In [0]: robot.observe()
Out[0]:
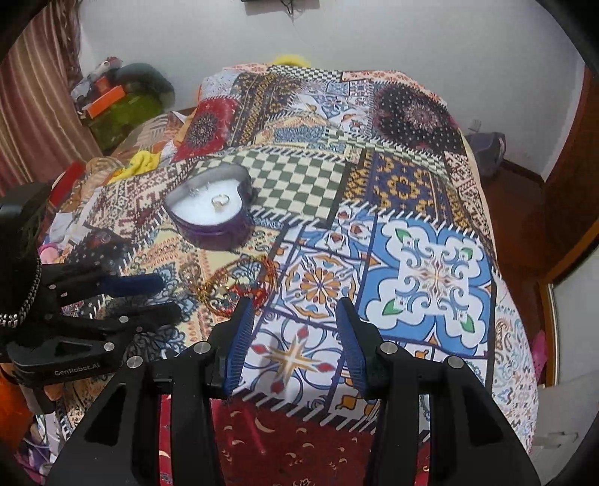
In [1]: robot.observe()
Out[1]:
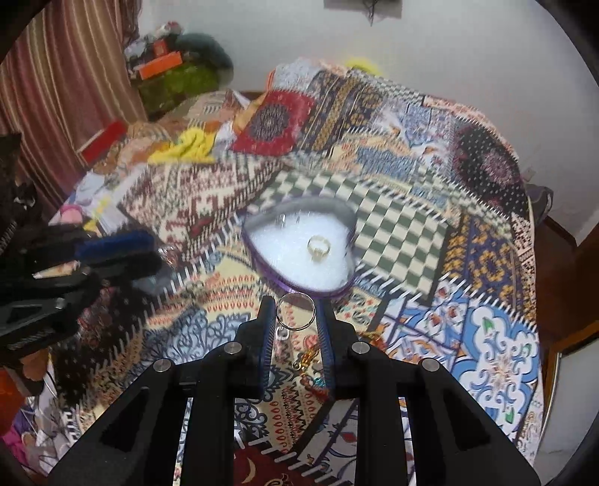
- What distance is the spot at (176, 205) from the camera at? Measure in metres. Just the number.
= 0.27
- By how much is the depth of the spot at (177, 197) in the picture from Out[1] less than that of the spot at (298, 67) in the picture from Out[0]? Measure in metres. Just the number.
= 0.33
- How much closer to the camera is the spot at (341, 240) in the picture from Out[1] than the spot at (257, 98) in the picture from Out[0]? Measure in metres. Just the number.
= 0.32
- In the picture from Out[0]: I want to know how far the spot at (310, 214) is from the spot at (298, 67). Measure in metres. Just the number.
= 0.68
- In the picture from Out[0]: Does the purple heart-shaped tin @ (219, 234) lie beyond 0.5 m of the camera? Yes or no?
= no
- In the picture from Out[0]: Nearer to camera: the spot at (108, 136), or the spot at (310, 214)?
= spot at (310, 214)
